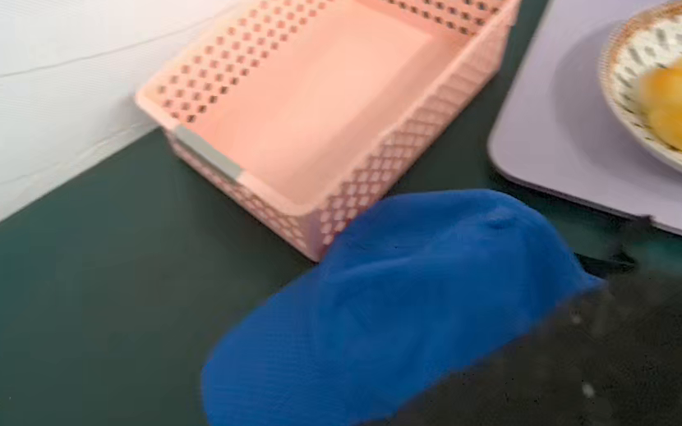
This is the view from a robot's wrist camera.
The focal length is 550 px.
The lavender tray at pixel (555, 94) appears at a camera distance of 20.2in.
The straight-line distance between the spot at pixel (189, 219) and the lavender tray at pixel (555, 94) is 13.5in.
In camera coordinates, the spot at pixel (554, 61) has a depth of 21.1in.
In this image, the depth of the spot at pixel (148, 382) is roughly 16.0in.
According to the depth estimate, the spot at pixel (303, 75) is 21.9in from the camera.
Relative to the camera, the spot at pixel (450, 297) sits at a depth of 12.7in.
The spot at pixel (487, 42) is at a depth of 18.4in.
